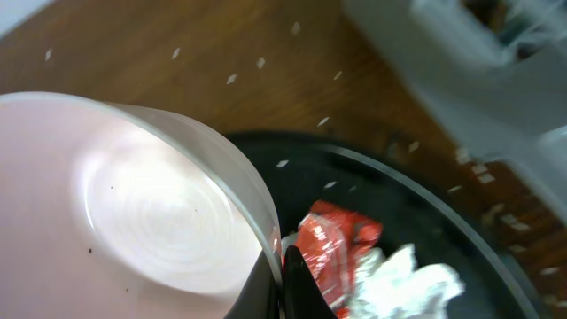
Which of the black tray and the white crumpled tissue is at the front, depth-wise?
Pretty sure it's the white crumpled tissue.

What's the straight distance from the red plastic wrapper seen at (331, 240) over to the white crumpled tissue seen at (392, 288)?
Roughly 1.9 in in a straight line.

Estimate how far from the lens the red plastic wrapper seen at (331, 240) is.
Roughly 7.1 in.

